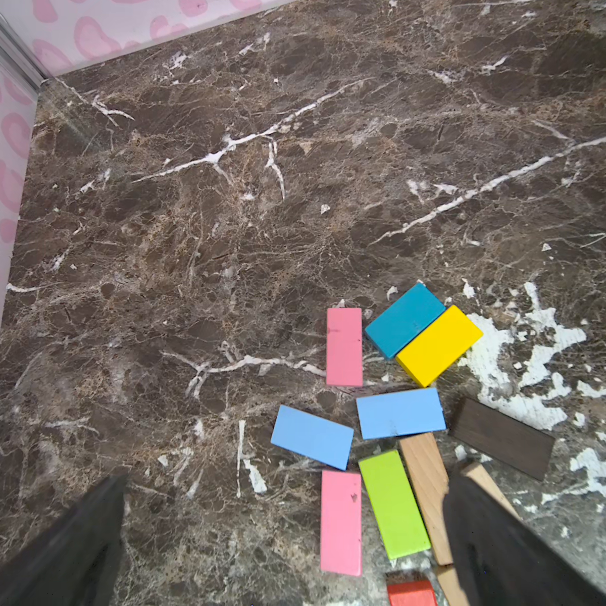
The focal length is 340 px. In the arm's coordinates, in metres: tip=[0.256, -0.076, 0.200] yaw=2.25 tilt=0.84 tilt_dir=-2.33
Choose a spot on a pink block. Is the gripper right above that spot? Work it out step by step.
Pink block: at (340, 483)
Going straight down, the gripper lands at: (318, 459)
Gap right in the image ≈ 0.015 m
Gap up in the image ≈ -0.015 m
Image right, in the arm's axes = (cos(yaw), sin(yaw)) = (cos(2.25), sin(2.25)) = (-0.628, 0.778)
Image up, in the arm's axes = (-sin(yaw), cos(yaw)) = (-0.778, -0.628)
Move = gap right × image right + gap up × image up = 0.015 × (-0.628, 0.778) + (-0.015) × (-0.778, -0.628) = (0.002, 0.021) m
Target = tip + move = (0.256, -0.076) + (0.002, 0.021) = (0.258, -0.055) m
Length of the move = √(0.002² + 0.021²) = 0.021 m
Lined up (within 0.02 m)? 0.021 ≥ 0.02, so no
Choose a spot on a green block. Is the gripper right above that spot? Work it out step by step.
Green block: at (383, 474)
Going straight down, the gripper lands at: (318, 459)
Gap right in the image ≈ 0.046 m
Gap up in the image ≈ -0.009 m
Image right, in the arm's axes = (cos(yaw), sin(yaw)) = (cos(2.25), sin(2.25)) = (-0.628, 0.778)
Image up, in the arm's axes = (-sin(yaw), cos(yaw)) = (-0.778, -0.628)
Move = gap right × image right + gap up × image up = 0.046 × (-0.628, 0.778) + (-0.009) × (-0.778, -0.628) = (-0.022, 0.041) m
Target = tip + move = (0.256, -0.076) + (-0.022, 0.041) = (0.234, -0.035) m
Length of the move = √((-0.022)² + 0.041²) = 0.047 m
Lined up (within 0.02 m)? 0.047 ≥ 0.02, so no
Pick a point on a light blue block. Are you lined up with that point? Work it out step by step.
Light blue block: at (403, 413)
Going straight down, the gripper lands at: (318, 459)
Gap right in the image ≈ 0.064 m
Gap up in the image ≈ 0.030 m
Image right, in the arm's axes = (cos(yaw), sin(yaw)) = (cos(2.25), sin(2.25)) = (-0.628, 0.778)
Image up, in the arm's axes = (-sin(yaw), cos(yaw)) = (-0.778, -0.628)
Move = gap right × image right + gap up × image up = 0.064 × (-0.628, 0.778) + 0.030 × (-0.778, -0.628) = (-0.064, 0.031) m
Target = tip + move = (0.256, -0.076) + (-0.064, 0.031) = (0.192, -0.045) m
Length of the move = √((-0.064)² + 0.031²) = 0.071 m
Lined up (within 0.02 m)? 0.071 ≥ 0.02, so no
